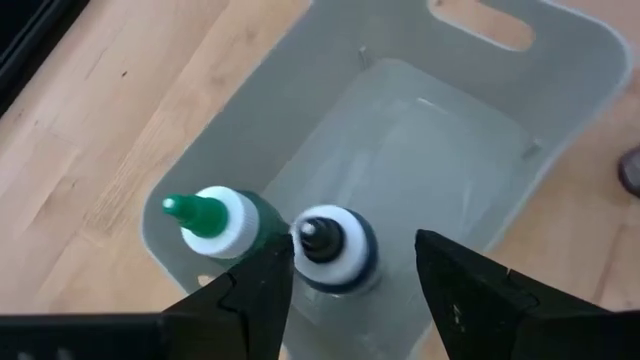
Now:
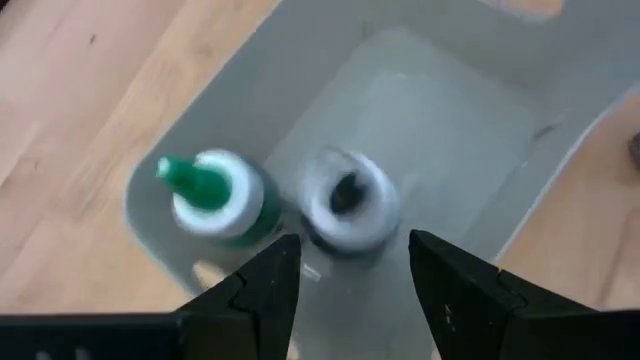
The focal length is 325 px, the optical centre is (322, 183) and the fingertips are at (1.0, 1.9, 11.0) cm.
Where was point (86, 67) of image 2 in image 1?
[117, 98]
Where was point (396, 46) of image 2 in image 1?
[394, 76]
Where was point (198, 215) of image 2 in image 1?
[199, 241]
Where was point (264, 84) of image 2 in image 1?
[263, 118]
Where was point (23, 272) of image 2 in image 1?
[58, 279]
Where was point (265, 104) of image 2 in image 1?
[264, 136]
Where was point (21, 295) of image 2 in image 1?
[55, 299]
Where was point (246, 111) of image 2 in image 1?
[246, 143]
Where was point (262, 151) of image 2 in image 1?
[262, 181]
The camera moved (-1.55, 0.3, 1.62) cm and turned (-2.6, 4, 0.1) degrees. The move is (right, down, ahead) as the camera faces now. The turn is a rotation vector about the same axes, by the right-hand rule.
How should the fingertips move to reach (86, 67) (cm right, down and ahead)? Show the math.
Same point in image 1: (117, 98)
Lens distortion: small, but there's too little parallax to triangulate reliably
Depth ≈ 24.9 cm
Right of the camera ≈ -18.3 cm
Down from the camera ≈ -9.0 cm
From the fingertips = (right, down, depth) - fingertips = (-18.3, -9.0, 24.9) - (1.0, 1.9, 11.0) = (-19.3, -10.9, 13.9) cm
Between the fingers? no
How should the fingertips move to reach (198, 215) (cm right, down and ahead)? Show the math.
Same point in image 1: (199, 241)
Lens distortion: small
With the camera's turn undone = (199, 241) rotated by (2.6, -4, -0.1) degrees = (173, 228)
Parallax in x = 173 - 198 = -25 px
Pixels from centre = 173 - 322 = -149 px
Depth = (focal length * move right - pixels from centre * move ahead) / parallax = (325 * (-1.55) - (-149) * 1.62) / (-25) = (-503.75 - (-241.38)) / (-25) = -262.37 / (-25) = 10.5 cm
Right of the camera = (x - centre x) * depth / focal length = (198 - 322) * 10.5 / 325 = -4.0 cm
Down from the camera = (y - centre y) * depth / focal length = (215 - 183) * 10.5 / 325 = 1.0 cm
From the fingertips = (right, down, depth) - fingertips = (-4.0, 1.0, 10.5) - (1.0, 1.9, 11.0) = (-5.0, -0.9, -0.5) cm
Between the fingers? no
